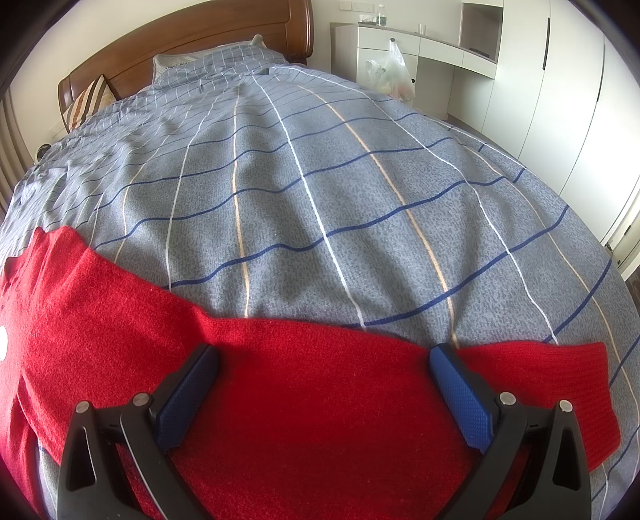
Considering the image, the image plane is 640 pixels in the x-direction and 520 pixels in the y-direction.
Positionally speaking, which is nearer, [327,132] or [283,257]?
[283,257]

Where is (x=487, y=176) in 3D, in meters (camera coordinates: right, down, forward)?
(0.122, -0.074, 0.142)

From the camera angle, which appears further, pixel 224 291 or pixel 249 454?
pixel 224 291

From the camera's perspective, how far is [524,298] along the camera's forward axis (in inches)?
3.70

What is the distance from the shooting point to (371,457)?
0.06m

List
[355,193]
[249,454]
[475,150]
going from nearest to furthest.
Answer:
[249,454], [355,193], [475,150]

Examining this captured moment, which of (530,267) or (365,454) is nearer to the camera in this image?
(365,454)

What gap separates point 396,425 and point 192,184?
0.641ft

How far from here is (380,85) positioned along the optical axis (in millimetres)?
1051

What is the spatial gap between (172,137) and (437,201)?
1.029 feet

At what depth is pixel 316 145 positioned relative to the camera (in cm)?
16.9

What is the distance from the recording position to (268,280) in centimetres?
11.1

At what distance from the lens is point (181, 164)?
0.17m

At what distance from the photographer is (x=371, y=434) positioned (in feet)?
0.22

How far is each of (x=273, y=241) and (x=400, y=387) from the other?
9.0 cm

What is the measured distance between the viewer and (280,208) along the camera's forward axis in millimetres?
141

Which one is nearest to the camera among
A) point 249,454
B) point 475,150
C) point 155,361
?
point 249,454

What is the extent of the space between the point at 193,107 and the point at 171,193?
36.8 centimetres

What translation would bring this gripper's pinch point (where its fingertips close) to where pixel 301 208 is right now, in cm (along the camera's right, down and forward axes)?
(-1.3, -7.5, 0.9)

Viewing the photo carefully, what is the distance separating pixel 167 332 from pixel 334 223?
0.10 meters

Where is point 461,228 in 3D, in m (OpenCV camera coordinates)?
(0.076, -0.026, 0.119)

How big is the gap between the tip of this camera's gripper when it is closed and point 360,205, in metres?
0.08

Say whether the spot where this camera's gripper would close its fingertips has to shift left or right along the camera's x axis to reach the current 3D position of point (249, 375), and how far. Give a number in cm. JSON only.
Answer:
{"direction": "left", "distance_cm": 2.8}

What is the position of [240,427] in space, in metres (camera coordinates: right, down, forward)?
(-0.028, 0.051, 0.068)

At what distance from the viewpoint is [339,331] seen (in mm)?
88

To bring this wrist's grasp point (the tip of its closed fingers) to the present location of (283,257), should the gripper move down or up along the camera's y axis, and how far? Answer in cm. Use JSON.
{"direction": "up", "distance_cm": 4.6}

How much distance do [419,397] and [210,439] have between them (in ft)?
0.24
